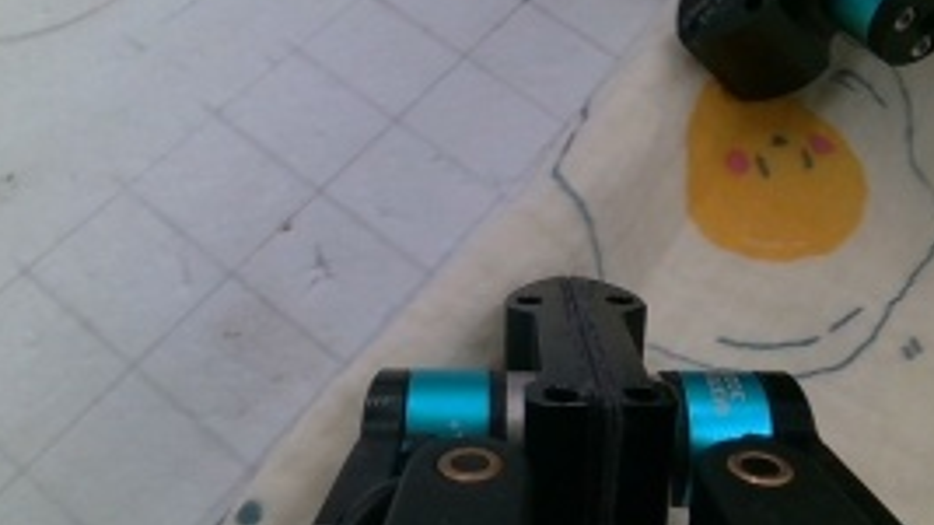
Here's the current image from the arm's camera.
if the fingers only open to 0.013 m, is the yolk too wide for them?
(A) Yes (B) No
A
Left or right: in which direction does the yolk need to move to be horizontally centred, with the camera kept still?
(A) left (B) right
A
